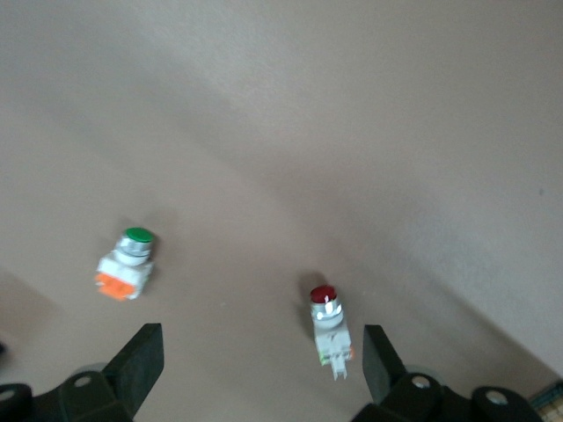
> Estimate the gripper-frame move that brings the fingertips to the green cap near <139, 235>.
left: 12.2 cm / up: 3.1 cm / forward: 15.0 cm
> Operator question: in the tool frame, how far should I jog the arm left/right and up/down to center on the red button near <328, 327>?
right: 5.0 cm / down: 5.3 cm
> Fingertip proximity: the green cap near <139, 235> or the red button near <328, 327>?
the red button
